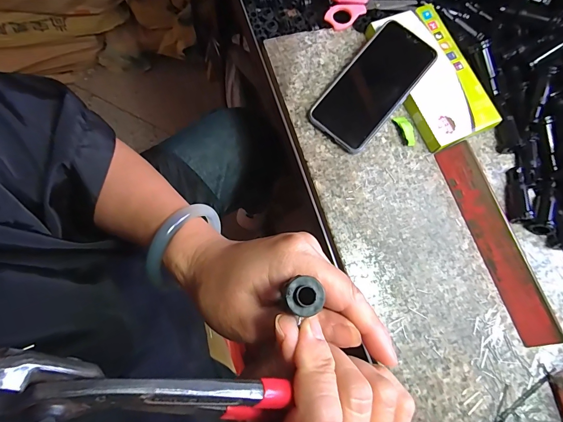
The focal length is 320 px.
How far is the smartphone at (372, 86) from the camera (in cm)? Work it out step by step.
Opposite edges: (416, 35), (329, 136)
Physical size parallel to the image plane ~ 15.3 cm
Size in the image = sqrt((416 - 329)**2 + (136 - 35)**2) = 133 px
Distance = focal length * physical size / size in the image = 320 * 15.3 / 133 = 36.8 cm
